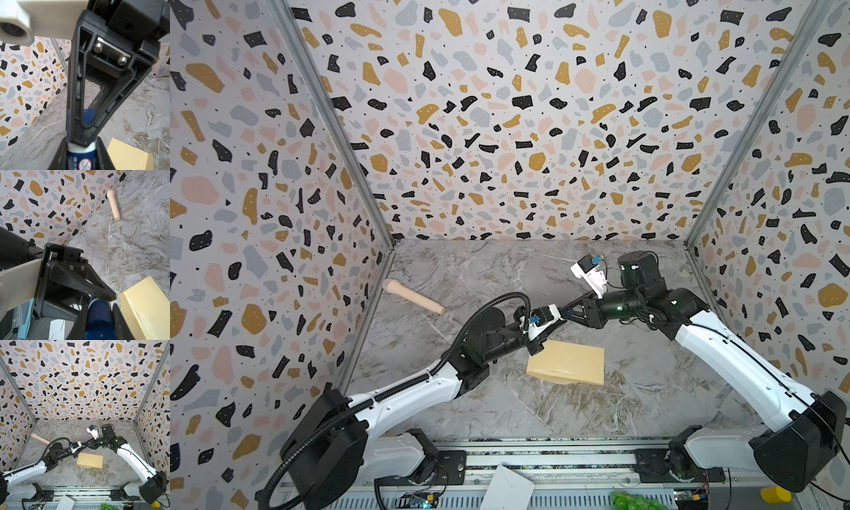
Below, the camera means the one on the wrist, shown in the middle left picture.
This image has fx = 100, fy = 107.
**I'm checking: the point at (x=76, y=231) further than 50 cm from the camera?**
yes

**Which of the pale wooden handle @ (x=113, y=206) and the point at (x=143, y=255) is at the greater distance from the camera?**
pale wooden handle @ (x=113, y=206)

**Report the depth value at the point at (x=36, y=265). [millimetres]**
143

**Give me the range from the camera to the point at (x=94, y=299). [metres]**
0.102

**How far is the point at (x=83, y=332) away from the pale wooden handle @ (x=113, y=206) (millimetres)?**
556

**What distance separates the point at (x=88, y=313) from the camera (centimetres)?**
8.2

